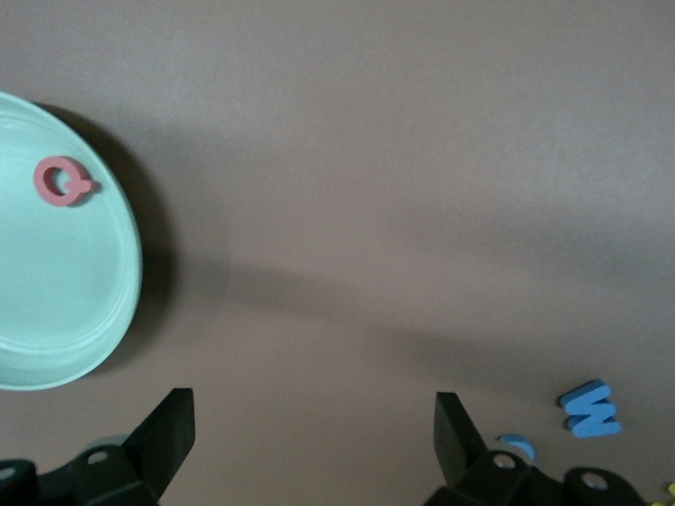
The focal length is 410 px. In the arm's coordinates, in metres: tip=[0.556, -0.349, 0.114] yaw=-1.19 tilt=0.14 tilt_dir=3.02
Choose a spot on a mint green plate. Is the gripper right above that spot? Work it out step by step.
Mint green plate: pixel (69, 258)
Where the gripper would land: (337, 311)
Gap right in the image ≈ -0.185 m
Gap up in the image ≈ 0.040 m
Image right, in the arm's axes = (cos(yaw), sin(yaw)) = (cos(-1.19), sin(-1.19)) = (0.372, -0.928)
Image up, in the arm's axes = (-sin(yaw), cos(yaw)) = (0.928, 0.372)
Move = gap right · image right + gap up · image up = -0.185 · (0.372, -0.928) + 0.040 · (0.928, 0.372) = (-0.032, 0.187) m
Target = tip + move = (0.556, -0.349) + (-0.032, 0.187) = (0.524, -0.162) m
Distance to move = √((-0.032)² + 0.187²) = 0.190 m
Lined up (within 0.02 m)? 0.190 ≥ 0.02, so no
